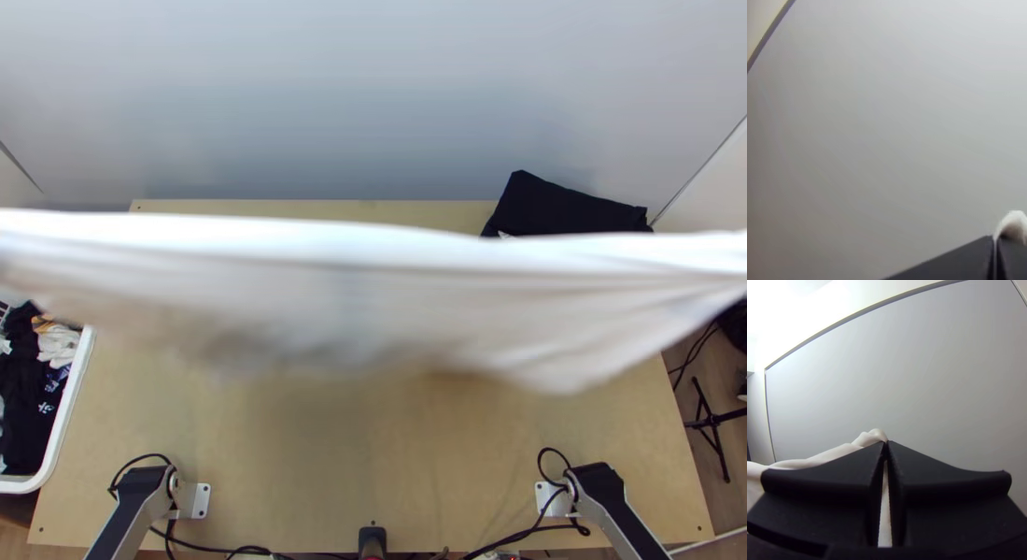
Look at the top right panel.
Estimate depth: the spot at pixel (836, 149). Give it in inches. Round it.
32 inches
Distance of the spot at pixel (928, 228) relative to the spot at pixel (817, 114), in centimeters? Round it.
38 centimeters
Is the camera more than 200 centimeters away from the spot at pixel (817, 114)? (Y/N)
N
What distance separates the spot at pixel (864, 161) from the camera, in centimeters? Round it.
79 centimeters
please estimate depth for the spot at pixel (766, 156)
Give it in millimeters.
858 millimeters
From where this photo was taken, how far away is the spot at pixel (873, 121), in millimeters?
788 millimeters
